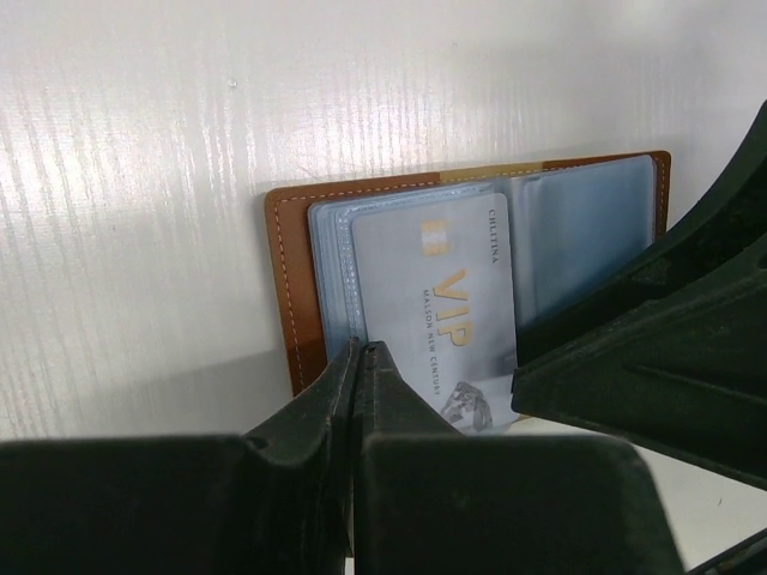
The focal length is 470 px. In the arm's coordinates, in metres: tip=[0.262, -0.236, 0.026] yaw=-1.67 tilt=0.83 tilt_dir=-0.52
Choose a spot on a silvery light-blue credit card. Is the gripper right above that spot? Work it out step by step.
Silvery light-blue credit card: pixel (433, 262)
Going straight down, the gripper lands at: (353, 344)
Error right in the picture ≈ 0.021 m
Error up in the picture ≈ 0.028 m
Picture right, in the arm's axes = (cos(yaw), sin(yaw)) = (cos(-1.67), sin(-1.67)) = (-0.099, -0.995)
Picture up, in the arm's axes = (-sin(yaw), cos(yaw)) = (0.995, -0.099)
Move = error right · picture right + error up · picture up = 0.021 · (-0.099, -0.995) + 0.028 · (0.995, -0.099) = (0.026, -0.024) m
New position = tip + move = (0.262, -0.236) + (0.026, -0.024) = (0.288, -0.260) m
Length of the move = √(0.026² + (-0.024)²) = 0.035 m
Lined up (within 0.02 m)? 0.035 ≥ 0.02, so no
